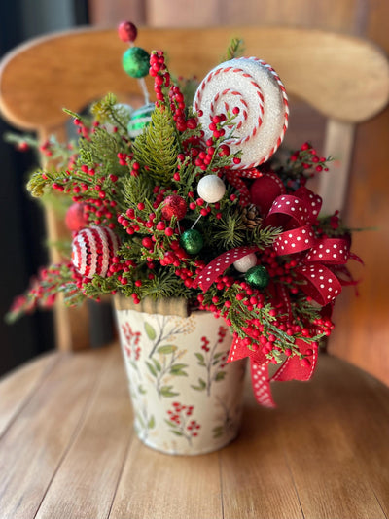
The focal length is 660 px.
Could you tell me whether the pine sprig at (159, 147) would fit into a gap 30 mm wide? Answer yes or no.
No.
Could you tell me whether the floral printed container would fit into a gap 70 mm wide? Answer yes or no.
No.
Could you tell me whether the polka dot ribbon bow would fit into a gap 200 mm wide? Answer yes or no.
Yes.
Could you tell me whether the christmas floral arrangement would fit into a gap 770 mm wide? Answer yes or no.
Yes.
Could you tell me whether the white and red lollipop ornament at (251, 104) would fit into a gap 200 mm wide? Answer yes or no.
Yes.
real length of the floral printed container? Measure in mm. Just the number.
190
